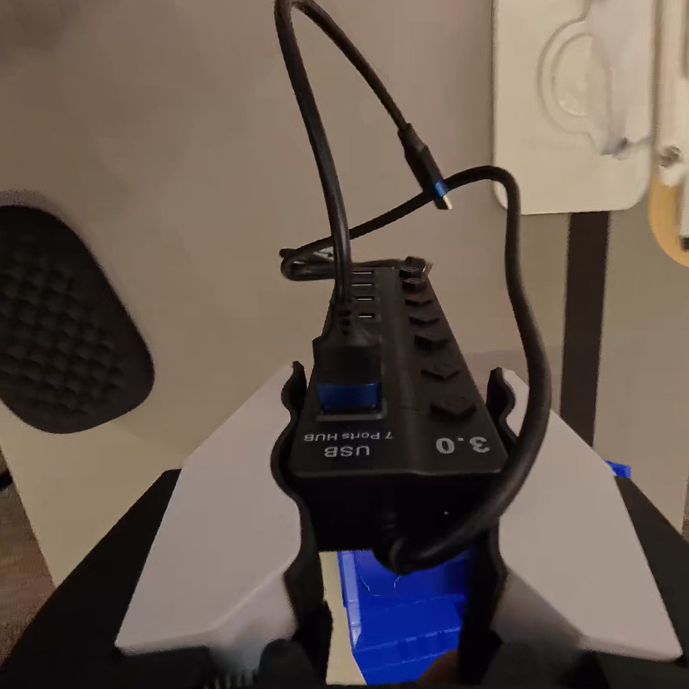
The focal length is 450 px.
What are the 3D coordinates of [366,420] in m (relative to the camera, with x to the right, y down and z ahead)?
(0.006, 0.018, 0.099)

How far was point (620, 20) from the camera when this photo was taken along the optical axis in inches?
17.14

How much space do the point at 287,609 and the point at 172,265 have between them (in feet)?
1.36

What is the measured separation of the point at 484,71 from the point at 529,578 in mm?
480

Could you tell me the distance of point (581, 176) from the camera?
0.45 metres

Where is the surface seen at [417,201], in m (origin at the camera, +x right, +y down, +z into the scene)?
(0.041, -0.072, 0.247)

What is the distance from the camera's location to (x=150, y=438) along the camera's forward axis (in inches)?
18.05

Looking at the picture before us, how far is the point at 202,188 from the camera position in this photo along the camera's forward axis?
1.427 feet

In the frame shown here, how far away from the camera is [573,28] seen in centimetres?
43.2

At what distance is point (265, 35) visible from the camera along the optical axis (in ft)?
1.39

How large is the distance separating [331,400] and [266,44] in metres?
0.41

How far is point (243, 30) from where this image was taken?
0.42 m

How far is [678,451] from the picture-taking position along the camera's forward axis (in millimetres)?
512

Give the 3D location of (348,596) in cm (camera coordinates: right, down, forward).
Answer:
(0.6, 27.0, 44.0)

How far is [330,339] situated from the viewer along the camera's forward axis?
0.11 meters
